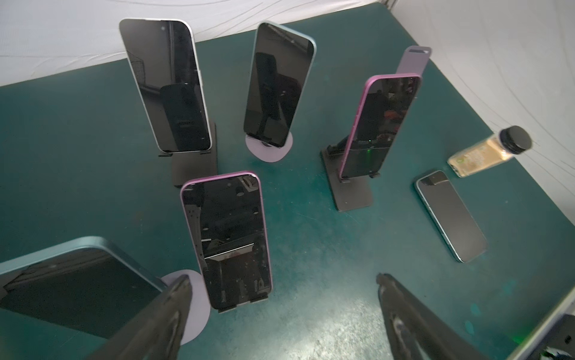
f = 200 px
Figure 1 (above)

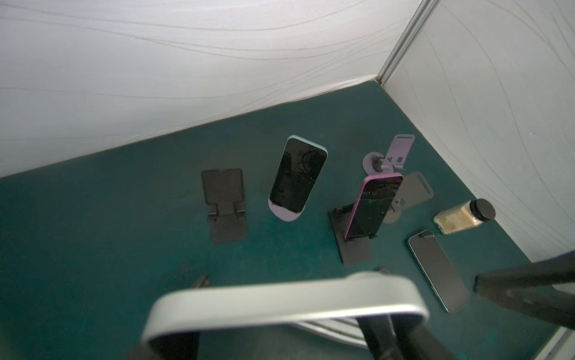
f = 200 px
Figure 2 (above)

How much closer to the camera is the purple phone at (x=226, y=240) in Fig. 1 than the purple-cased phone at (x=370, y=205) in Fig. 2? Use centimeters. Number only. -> 14.5
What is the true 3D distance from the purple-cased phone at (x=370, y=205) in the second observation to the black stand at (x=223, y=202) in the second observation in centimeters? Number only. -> 26.1
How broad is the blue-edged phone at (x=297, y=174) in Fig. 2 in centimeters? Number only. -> 7.0
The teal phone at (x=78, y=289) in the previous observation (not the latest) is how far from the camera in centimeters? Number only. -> 14.0
